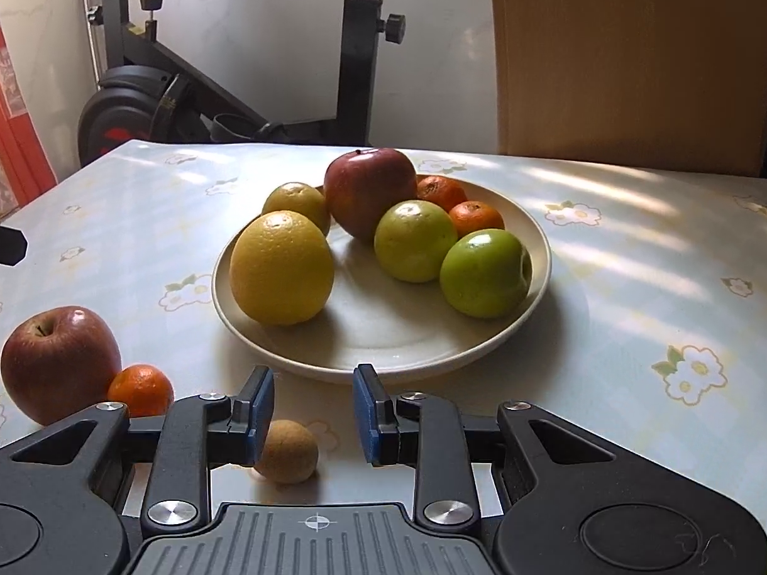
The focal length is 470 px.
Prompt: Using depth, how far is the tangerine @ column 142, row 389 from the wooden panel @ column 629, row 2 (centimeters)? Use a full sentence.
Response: As the crow flies, the tangerine @ column 142, row 389 to the wooden panel @ column 629, row 2 is 48.7 centimeters.

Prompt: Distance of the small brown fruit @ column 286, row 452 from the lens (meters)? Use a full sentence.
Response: Seen from the camera, the small brown fruit @ column 286, row 452 lies at a depth of 0.174 meters.

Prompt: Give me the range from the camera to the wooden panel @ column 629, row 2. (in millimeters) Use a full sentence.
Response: From where the picture was taken, the wooden panel @ column 629, row 2 is about 308 millimeters away.

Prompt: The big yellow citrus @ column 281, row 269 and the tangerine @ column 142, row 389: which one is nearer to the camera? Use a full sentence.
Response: For the big yellow citrus @ column 281, row 269 versus the tangerine @ column 142, row 389, closer to the camera is the tangerine.

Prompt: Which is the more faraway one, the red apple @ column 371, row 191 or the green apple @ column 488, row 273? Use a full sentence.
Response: Between the red apple @ column 371, row 191 and the green apple @ column 488, row 273, the greater distance from the camera belongs to the red apple.

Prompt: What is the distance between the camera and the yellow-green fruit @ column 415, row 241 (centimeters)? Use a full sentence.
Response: The range from the camera to the yellow-green fruit @ column 415, row 241 is 25.3 centimeters.

